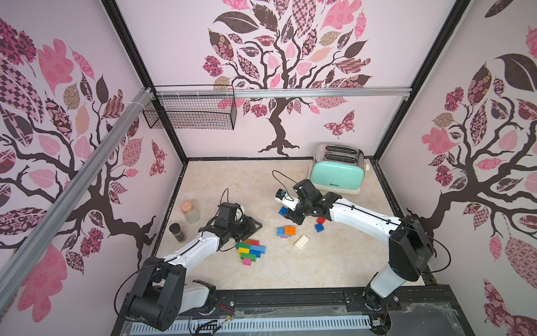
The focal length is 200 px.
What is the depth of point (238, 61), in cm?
85.5
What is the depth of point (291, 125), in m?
1.125
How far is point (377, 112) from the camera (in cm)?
108.4
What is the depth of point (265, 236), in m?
0.920
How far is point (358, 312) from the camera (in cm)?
72.9
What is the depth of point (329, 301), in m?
0.769
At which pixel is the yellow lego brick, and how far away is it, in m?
(240, 250), 0.853 m
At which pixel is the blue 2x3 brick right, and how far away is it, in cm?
(258, 253), 86.6 cm
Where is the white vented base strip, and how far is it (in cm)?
(229, 325), 70.8 cm
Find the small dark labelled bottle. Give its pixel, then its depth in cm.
(174, 228), 83.8 cm
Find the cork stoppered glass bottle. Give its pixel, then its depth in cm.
(191, 214), 91.7 cm
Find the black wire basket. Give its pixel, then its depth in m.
(169, 107), 0.967 m
